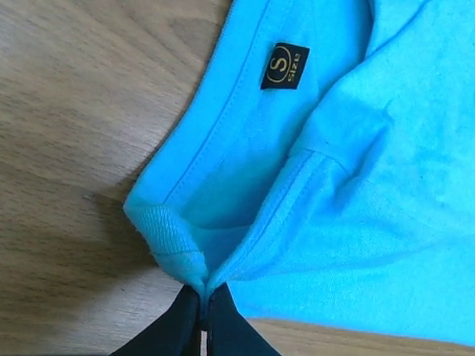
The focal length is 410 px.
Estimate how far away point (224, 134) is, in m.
0.16
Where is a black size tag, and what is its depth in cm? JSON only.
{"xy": [287, 63], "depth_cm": 16.0}
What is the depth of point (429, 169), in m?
0.21
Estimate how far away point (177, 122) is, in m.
0.15
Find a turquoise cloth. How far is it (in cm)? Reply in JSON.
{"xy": [378, 196], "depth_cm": 19.6}
